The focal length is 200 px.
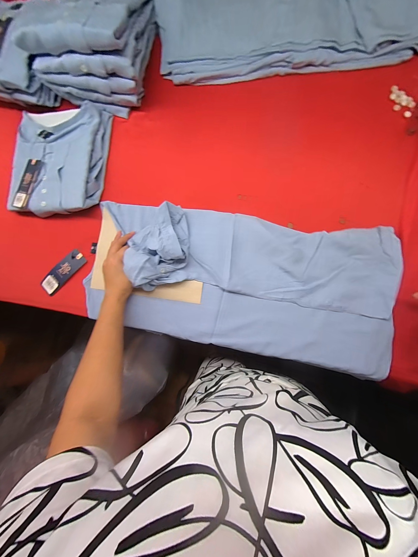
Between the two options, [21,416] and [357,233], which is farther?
[21,416]

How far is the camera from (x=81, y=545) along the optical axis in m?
0.138

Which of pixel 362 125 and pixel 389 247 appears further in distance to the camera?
pixel 362 125

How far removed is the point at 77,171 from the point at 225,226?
0.361 m

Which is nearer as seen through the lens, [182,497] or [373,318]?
[182,497]

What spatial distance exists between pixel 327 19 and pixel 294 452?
30.43 inches

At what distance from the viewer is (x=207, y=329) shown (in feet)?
1.366

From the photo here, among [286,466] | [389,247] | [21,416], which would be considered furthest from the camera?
[21,416]

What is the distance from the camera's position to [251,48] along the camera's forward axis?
0.443 meters

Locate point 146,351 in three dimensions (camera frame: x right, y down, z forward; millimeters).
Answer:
(-308, 357, 989)

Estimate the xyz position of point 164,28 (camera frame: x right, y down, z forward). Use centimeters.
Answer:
(-10.4, -58.2, 46.8)

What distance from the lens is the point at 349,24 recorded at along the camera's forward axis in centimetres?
42.6

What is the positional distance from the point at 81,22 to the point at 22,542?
69.5 cm

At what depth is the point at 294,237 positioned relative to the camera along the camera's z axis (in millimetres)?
394

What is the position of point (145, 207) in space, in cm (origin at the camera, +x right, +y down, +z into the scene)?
(-14.4, -16.2, 45.7)

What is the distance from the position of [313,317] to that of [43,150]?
0.716 meters

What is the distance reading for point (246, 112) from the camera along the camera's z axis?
472 mm

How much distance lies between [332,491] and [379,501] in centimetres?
3.3

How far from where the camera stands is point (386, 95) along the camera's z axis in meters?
0.430

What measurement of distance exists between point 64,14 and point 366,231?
683 mm

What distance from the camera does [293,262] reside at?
0.398 meters

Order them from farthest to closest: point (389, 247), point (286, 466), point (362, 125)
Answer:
point (362, 125)
point (389, 247)
point (286, 466)

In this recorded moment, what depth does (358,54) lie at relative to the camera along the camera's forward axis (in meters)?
0.424
